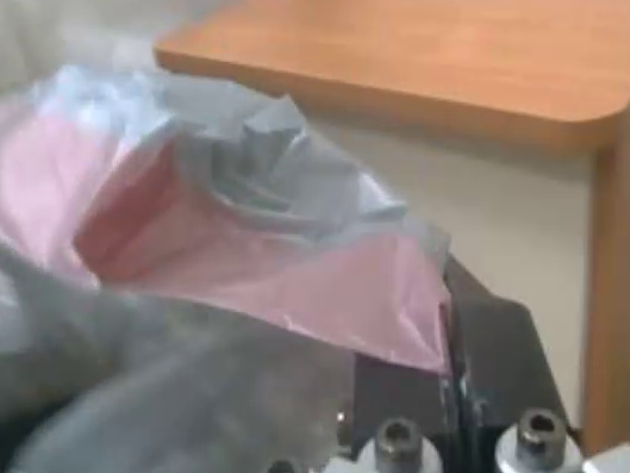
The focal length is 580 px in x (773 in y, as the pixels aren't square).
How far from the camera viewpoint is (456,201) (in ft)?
1.17

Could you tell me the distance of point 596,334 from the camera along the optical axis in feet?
1.03

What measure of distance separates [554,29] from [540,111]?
10.6cm

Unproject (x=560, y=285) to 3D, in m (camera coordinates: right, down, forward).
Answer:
(0.142, 0.021, 0.320)

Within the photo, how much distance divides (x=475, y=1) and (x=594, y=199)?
0.20 m

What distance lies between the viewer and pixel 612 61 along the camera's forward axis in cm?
31.9

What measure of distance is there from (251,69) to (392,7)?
12.5 centimetres

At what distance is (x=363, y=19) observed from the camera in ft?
1.54

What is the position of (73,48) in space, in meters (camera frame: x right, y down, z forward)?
(-0.210, -0.123, 0.542)

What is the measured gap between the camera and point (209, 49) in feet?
1.60

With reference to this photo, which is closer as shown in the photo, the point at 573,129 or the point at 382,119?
the point at 573,129

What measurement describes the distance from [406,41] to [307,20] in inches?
4.38

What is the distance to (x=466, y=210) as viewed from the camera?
0.35 meters

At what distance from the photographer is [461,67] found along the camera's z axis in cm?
35.6

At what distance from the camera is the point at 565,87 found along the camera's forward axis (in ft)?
1.00

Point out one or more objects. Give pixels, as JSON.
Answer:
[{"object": "garbage bag", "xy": [286, 278]}]
